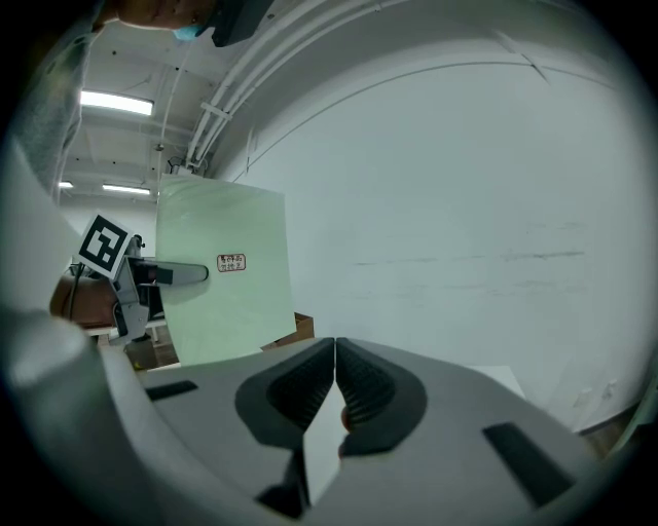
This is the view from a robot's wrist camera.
Compute the depth of the spot at pixel (460, 170) in camera coordinates. Reply in plain English.
Answer: The range from the camera to the spot at pixel (460, 170) is 45.4 cm.
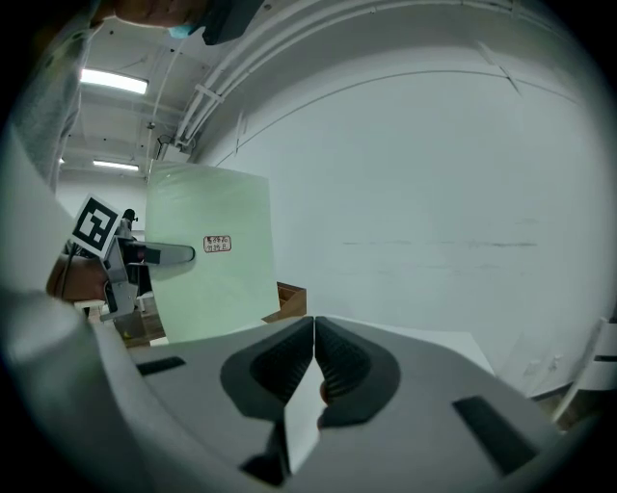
Compute the depth of the spot at pixel (427, 299) in camera coordinates. Reply in plain English.
Answer: The range from the camera to the spot at pixel (427, 299) is 53.4 cm.
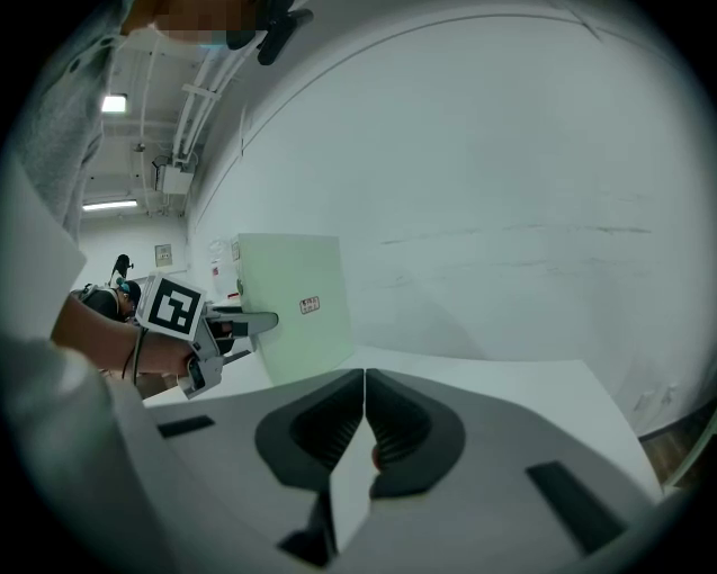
Compute the depth of the spot at pixel (357, 142) in camera coordinates. Reply in plain English.
Answer: The range from the camera to the spot at pixel (357, 142) is 56.9 cm.
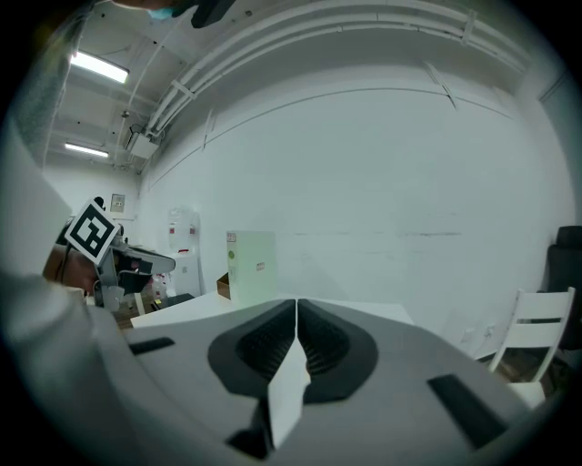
Compute the depth of the spot at pixel (291, 295) in camera coordinates. Reply in plain English.
Answer: The range from the camera to the spot at pixel (291, 295) is 67.6 cm.
